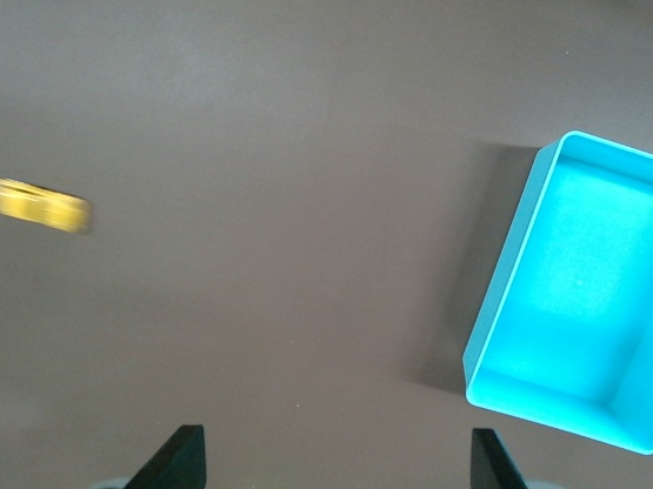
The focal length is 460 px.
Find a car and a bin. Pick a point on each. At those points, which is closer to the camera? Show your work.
Car: pixel (42, 206), depth: about 59.9 cm
Bin: pixel (502, 293), depth: about 49.6 cm
Comparison: 49.6 < 59.9
Closer: bin
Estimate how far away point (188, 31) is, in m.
0.551
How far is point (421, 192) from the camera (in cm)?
58.1
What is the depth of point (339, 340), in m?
0.626
